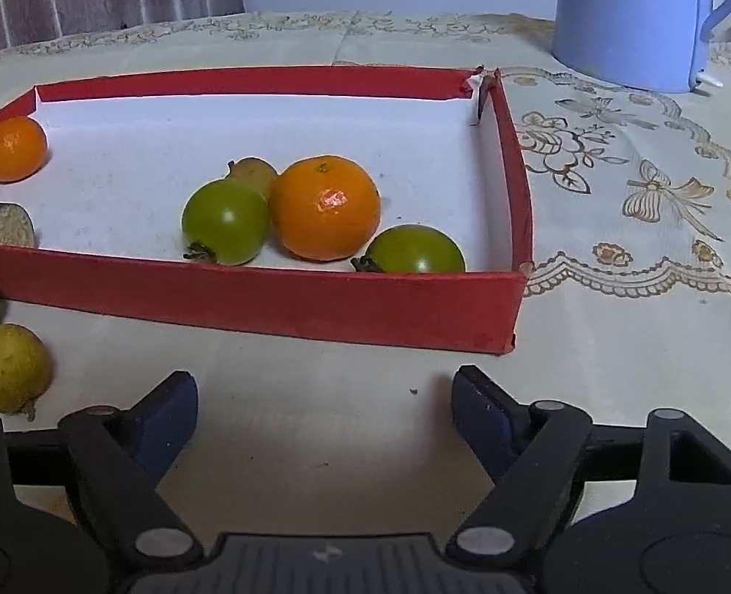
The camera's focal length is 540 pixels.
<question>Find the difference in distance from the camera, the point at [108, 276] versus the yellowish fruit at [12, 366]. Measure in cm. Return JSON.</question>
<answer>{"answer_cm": 2.8}</answer>
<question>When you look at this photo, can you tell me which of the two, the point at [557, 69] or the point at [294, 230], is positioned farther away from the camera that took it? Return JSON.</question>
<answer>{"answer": "point at [557, 69]"}</answer>
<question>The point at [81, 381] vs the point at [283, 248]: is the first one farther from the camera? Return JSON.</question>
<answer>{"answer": false}</answer>
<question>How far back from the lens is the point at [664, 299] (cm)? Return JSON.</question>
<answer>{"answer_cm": 19.9}</answer>
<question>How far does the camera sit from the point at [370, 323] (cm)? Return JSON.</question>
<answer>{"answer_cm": 17.5}</answer>
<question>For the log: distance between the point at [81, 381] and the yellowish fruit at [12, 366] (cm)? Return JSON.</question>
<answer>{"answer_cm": 2.7}</answer>
